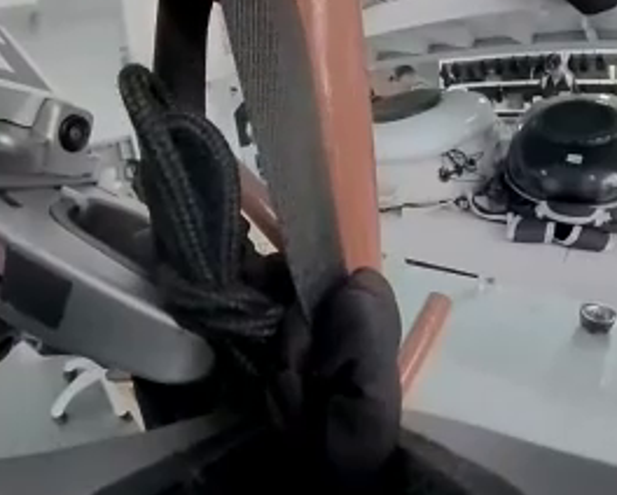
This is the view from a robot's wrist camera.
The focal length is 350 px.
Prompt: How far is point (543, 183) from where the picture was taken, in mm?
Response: About 644 mm.

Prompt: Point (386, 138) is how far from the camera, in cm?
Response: Somewhere near 79.9 cm.

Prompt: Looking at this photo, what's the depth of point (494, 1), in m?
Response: 0.449 m or so.

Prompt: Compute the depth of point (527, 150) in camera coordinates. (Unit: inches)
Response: I'd say 27.7 in.

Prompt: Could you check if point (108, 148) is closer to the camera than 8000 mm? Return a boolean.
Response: True

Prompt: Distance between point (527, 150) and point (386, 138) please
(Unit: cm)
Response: Around 32.2 cm.

